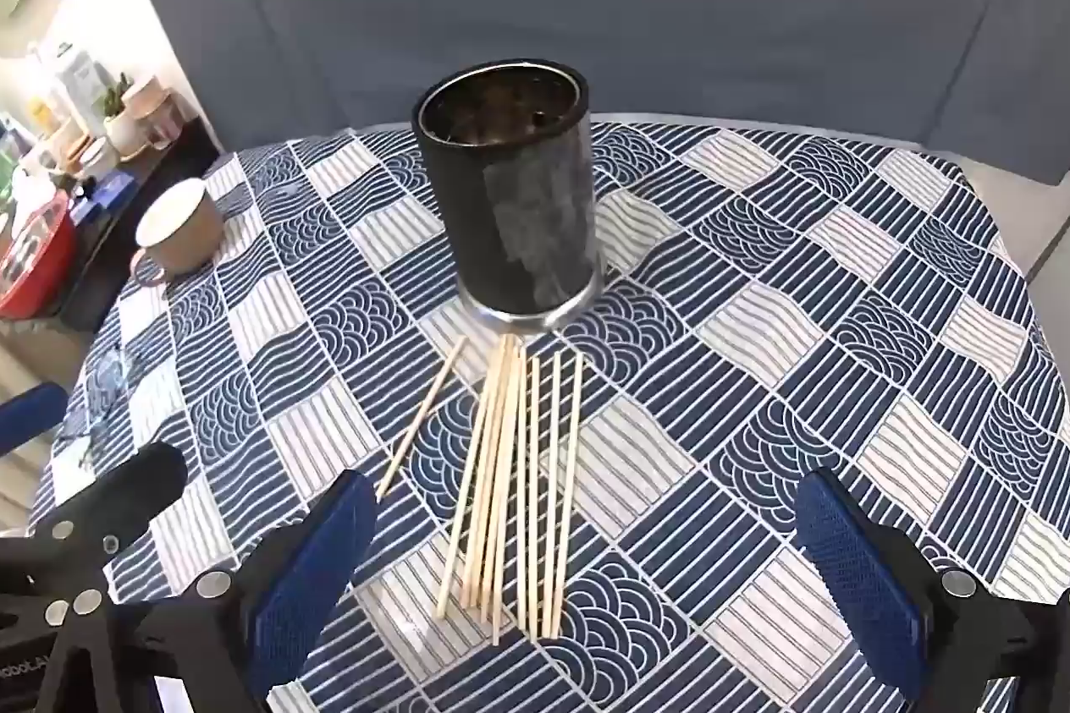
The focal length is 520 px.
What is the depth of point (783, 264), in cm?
40.5
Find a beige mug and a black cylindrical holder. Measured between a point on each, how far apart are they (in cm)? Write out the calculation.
Beige mug: at (179, 233), depth ≈ 40.5 cm
Black cylindrical holder: at (531, 267), depth ≈ 33.0 cm
Difference in the image plane ≈ 37.9 cm
Depth difference = 40.5 − 33.0 = 7.5 cm
Distance = √(difference in the image plane² + depth difference²) = √(37.9² + 7.5²) = 38.6 cm
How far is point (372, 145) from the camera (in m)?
0.55
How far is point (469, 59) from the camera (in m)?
0.49
